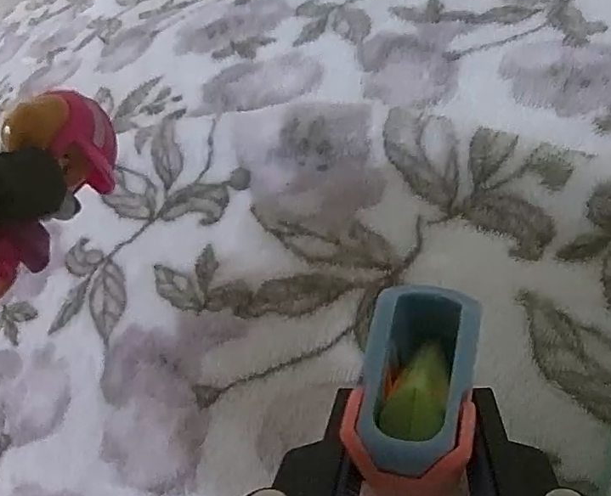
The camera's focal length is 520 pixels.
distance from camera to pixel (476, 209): 18 centimeters.
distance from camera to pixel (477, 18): 24 centimeters.
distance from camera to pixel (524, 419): 13 centimeters.
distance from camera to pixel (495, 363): 15 centimeters.
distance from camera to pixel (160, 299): 20 centimeters.
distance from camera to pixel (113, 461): 17 centimeters.
